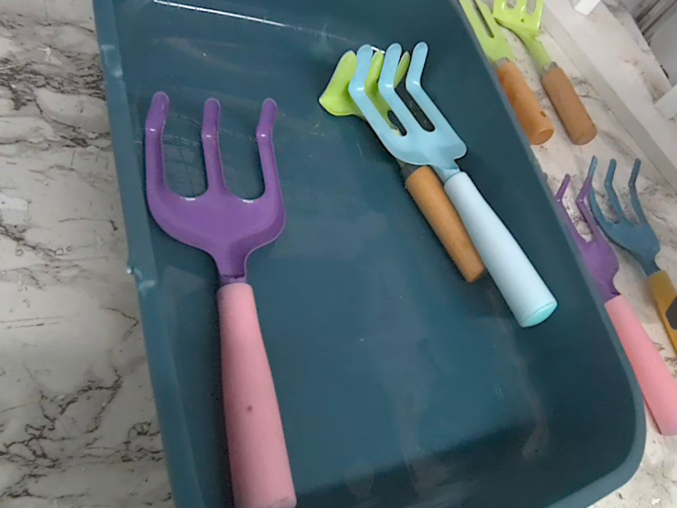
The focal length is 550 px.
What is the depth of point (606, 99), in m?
0.62
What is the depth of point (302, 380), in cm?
28.0
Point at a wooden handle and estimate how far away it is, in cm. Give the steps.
Pixel: (422, 185)
Edge pixels: (414, 170), (480, 276)
Size in pixels = √((480 - 414)² + (276 - 170)²) = 125 px
True size ≈ 7.9 cm
Depth = focal length × true size / size in pixels = 550 × 7.9 / 125 = 34.8 cm
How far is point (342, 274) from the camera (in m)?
0.32
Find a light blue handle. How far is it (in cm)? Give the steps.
Pixel: (510, 267)
Edge pixels: (455, 172), (542, 321)
Size in pixels = √((542 - 455)² + (321 - 172)²) = 173 px
True size ≈ 10.6 cm
Depth = focal length × true size / size in pixels = 550 × 10.6 / 173 = 33.7 cm
